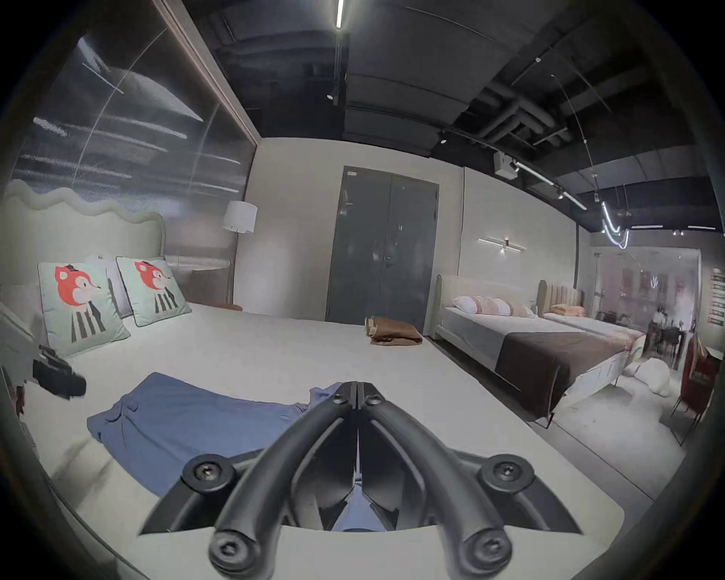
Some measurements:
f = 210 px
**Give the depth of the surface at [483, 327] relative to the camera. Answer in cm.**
188.5 centimeters.

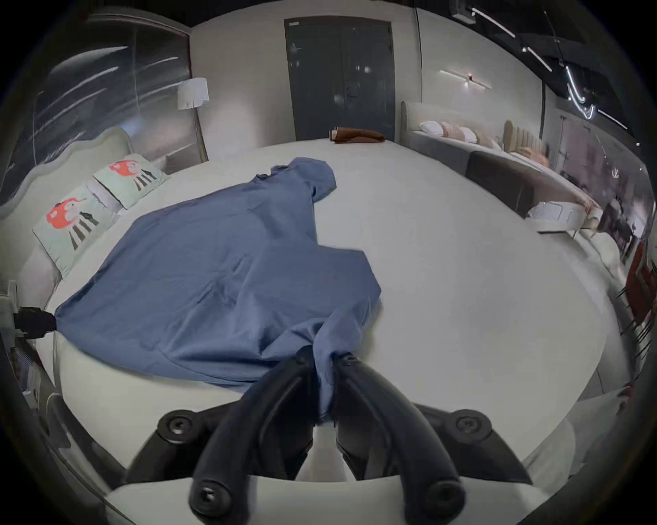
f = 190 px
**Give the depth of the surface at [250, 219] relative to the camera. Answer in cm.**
27.8 centimeters.

